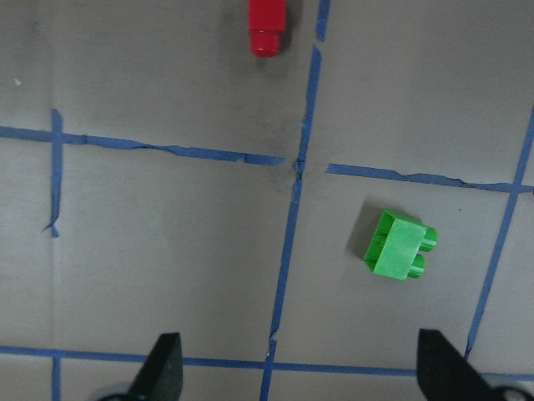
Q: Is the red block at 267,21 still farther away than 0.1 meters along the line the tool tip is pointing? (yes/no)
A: yes
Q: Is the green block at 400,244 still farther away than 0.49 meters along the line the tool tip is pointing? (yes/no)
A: no
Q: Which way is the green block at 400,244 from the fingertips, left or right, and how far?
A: 4.7 inches right
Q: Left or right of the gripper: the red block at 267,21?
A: left
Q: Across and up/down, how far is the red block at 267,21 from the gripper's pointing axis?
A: 0.5 inches left / 7.7 inches up
